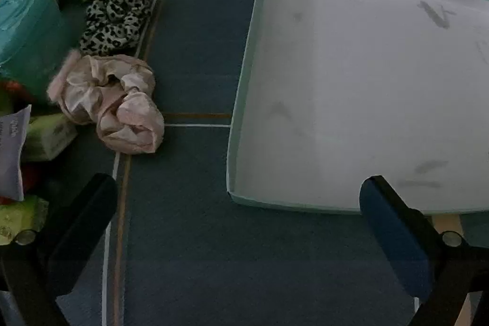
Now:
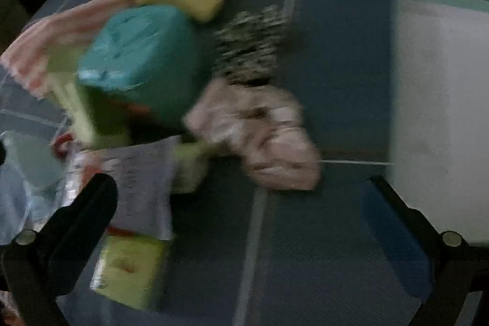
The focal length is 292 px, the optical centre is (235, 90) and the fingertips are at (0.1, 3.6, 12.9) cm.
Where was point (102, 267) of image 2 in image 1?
out of view
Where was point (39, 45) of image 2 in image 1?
out of view
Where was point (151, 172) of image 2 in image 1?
[12, 140]
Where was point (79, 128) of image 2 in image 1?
out of view
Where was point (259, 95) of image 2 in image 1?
[109, 64]
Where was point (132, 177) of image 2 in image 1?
out of view
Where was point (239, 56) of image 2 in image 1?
[101, 28]
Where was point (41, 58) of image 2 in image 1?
out of view
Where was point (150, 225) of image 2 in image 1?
[11, 190]
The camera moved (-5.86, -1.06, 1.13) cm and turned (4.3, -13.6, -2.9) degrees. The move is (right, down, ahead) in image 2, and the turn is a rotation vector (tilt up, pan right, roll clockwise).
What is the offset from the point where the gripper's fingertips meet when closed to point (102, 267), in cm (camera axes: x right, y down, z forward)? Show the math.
Match in image 1: out of view, so can't triangulate
Depth by eye ≈ 15.9 cm
Right of the camera ≈ -9.2 cm
Down from the camera ≈ 12.2 cm
From the fingertips = (right, down, depth) - fingertips = (-9.2, 12.2, 15.9) - (0.1, 3.6, 12.9) = (-9.3, 8.6, 3.0) cm
Is that point where the fingertips would close? no
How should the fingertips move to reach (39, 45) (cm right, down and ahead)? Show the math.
Match in image 1: out of view, so can't triangulate
Depth by eye ≈ 22.1 cm
Right of the camera ≈ -18.0 cm
Down from the camera ≈ -4.1 cm
From the fingertips = (right, down, depth) - fingertips = (-18.0, -4.1, 22.1) - (0.1, 3.6, 12.9) = (-18.1, -7.7, 9.2) cm
Is that point where the fingertips would close? no
